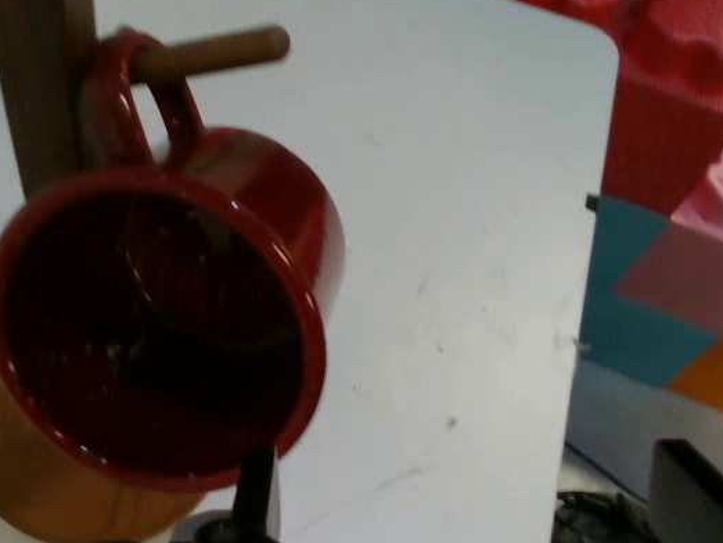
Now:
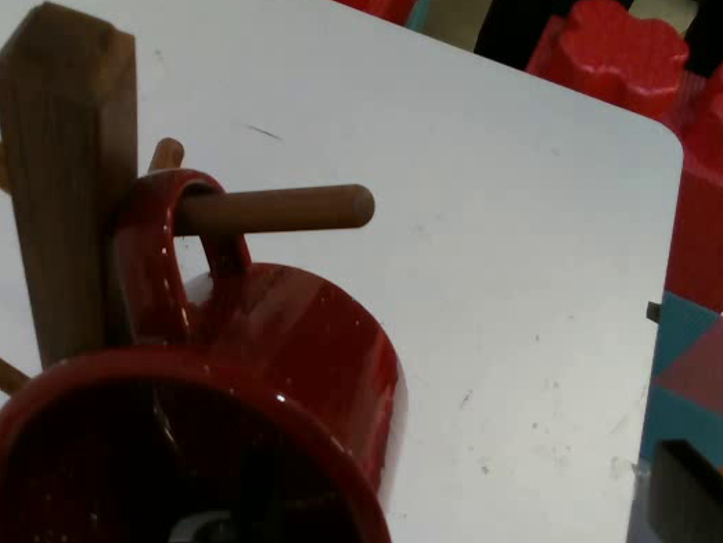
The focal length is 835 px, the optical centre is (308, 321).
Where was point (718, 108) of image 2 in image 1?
[655, 14]
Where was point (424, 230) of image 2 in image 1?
[378, 139]
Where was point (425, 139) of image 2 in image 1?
[376, 55]
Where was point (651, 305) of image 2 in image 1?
[590, 197]
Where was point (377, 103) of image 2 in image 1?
[329, 23]
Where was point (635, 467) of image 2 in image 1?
[576, 341]
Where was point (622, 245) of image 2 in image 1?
[563, 145]
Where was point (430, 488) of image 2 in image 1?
[390, 366]
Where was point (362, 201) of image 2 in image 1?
[280, 36]
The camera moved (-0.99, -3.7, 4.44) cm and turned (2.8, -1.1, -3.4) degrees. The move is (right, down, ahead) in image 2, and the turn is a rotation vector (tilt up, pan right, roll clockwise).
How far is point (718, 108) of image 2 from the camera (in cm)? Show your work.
In image 1: (655, 14)
Lens distortion: small
With the camera's turn undone = (655, 14) rotated by (-2.8, 1.1, 3.4) degrees = (685, 78)
Disparity in x = 685 − 718 = -33 px
Pixels from centre = 685 − 308 = 377 px
Depth = (focal length × move right − pixels from centre × move ahead) / disparity = (835 × (-0.99) − 377 × 4.44) / (-33) = (-826.65 − 1673.88) / (-33) = -2500.53 / (-33) = 75.8 cm
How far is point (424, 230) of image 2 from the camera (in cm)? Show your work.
In image 1: (378, 139)
Lens distortion: small
With the camera's turn undone = (378, 139) rotated by (-2.8, 1.1, 3.4) degrees = (403, 186)
Disparity in y = 186 − 230 = -44 px
Pixels from centre = 186 − 321 = -135 px
Depth = (focal length × move down − pixels from centre × move ahead) / disparity = (835 × (-3.7) − (-135) × 4.44) / (-44) = (-3089.5 − (-599.4)) / (-44) = -2490.1 / (-44) = 56.6 cm
